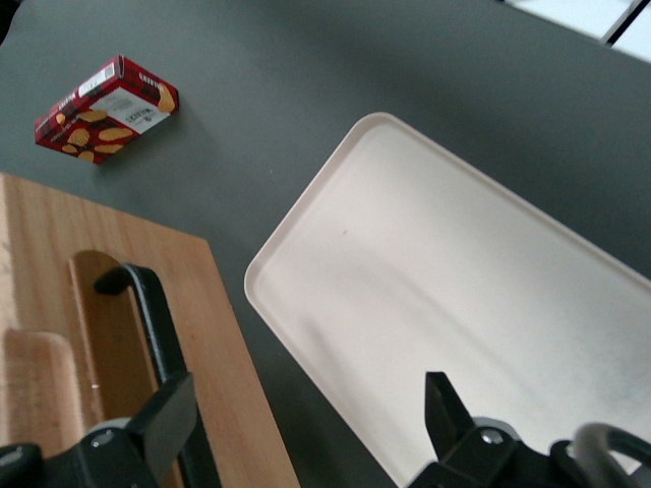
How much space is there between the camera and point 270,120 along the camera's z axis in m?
0.52

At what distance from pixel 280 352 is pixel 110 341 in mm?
288

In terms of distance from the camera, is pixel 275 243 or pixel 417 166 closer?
pixel 417 166

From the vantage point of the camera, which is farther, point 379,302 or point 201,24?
point 201,24

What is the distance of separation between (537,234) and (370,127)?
0.21 meters

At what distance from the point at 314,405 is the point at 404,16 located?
1.485 feet

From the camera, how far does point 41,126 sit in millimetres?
601

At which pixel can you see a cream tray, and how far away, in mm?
(457, 294), 371 mm

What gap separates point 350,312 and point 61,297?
28.6 centimetres

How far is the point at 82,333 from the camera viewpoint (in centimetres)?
16.6

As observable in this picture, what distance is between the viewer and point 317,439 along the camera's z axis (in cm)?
40.7

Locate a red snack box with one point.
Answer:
(105, 111)

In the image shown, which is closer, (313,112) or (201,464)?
(201,464)

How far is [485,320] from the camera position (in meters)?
0.35

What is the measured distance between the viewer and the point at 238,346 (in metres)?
0.26

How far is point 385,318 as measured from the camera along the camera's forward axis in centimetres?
39.8

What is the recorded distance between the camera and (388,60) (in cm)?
45.5

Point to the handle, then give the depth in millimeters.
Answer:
(152, 309), 182 millimeters

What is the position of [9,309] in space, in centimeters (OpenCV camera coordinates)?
(-12.6, 2.6, 15.2)

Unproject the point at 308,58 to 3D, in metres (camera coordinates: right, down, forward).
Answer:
(-0.028, -0.244, 0.511)
